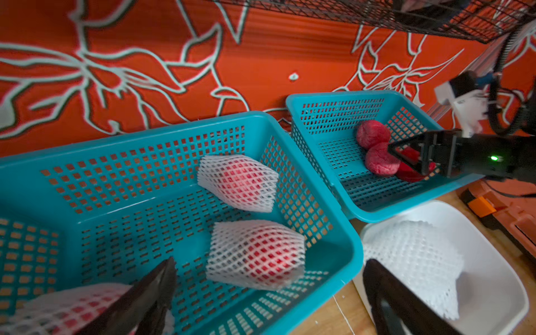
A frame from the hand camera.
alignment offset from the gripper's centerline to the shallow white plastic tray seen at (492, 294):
14.0 inches to the right; 8.9 inches down
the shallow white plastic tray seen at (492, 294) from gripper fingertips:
17.2 inches
